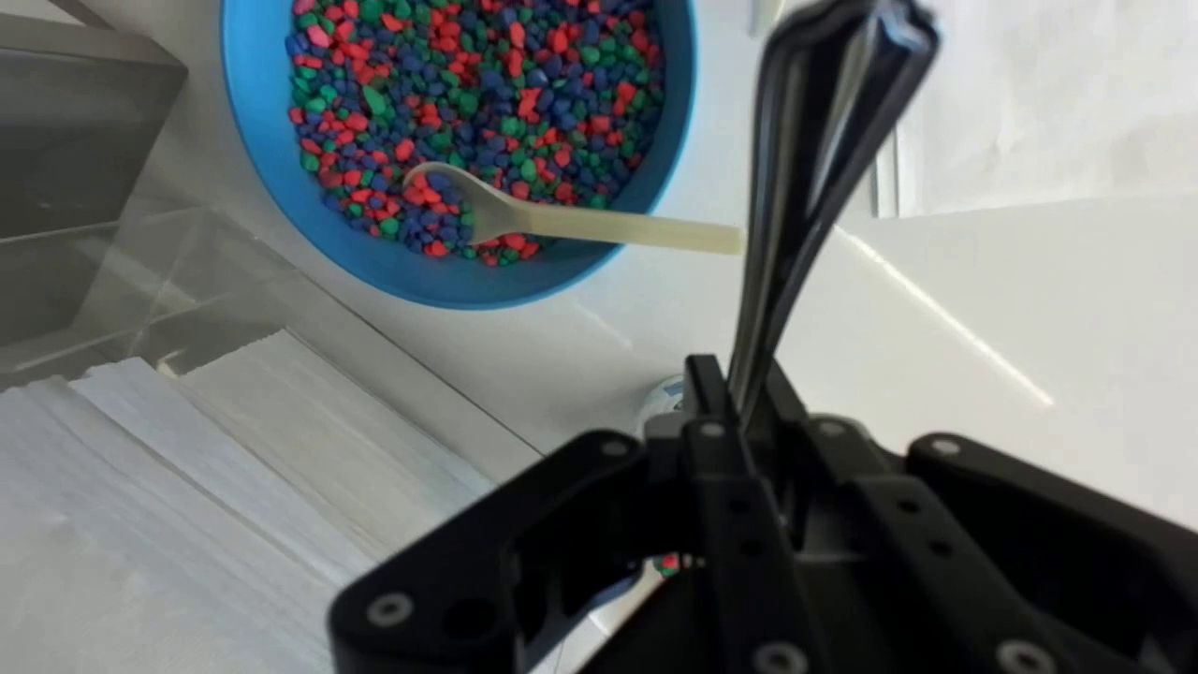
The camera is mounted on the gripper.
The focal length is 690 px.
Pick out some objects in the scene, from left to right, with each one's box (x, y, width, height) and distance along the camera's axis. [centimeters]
- white paper stack: [0, 333, 490, 341]; 21.6 cm
- clear plastic box: [0, 198, 540, 285]; 35.9 cm
- gray box: [0, 15, 186, 225]; 28.8 cm
- blue bowl: [222, 0, 474, 310]; 26.4 cm
- colored pebble: [285, 0, 379, 267]; 27.5 cm
- beige plastic spoon: [404, 162, 339, 93]; 27.2 cm

